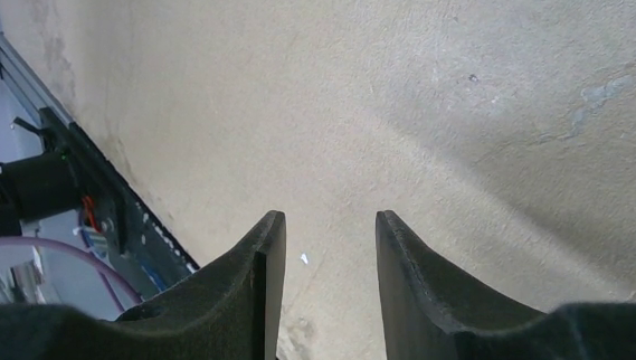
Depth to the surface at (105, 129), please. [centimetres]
43.1
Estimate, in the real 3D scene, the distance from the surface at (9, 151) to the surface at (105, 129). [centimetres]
42.2
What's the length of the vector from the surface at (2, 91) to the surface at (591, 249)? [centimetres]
77.4
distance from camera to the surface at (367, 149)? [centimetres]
19.4
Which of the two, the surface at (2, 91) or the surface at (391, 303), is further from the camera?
surface at (2, 91)
